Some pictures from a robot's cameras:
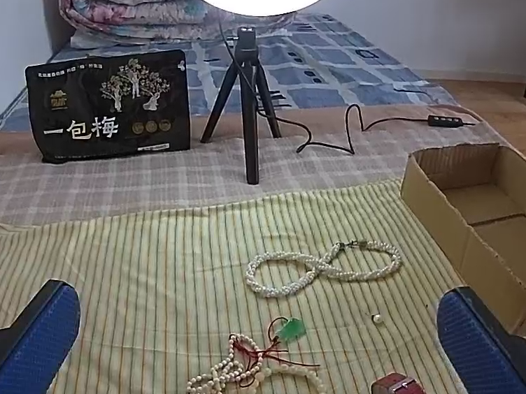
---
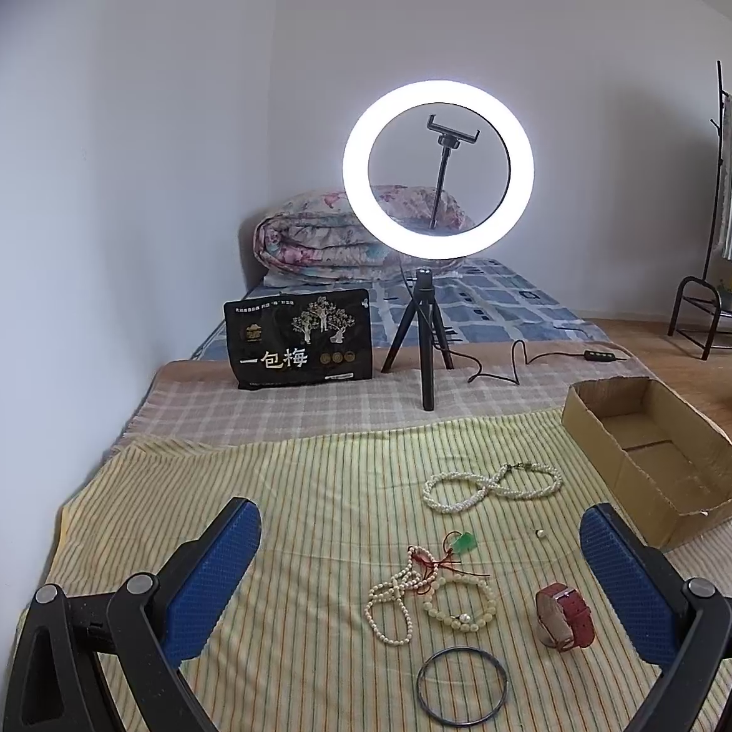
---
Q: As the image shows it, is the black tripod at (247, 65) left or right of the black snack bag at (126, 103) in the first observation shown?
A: right
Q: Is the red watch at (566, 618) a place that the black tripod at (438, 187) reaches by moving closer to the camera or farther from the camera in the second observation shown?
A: closer
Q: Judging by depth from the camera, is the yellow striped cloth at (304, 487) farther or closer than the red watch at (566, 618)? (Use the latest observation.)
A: farther
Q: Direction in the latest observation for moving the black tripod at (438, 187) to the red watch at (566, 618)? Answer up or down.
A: down
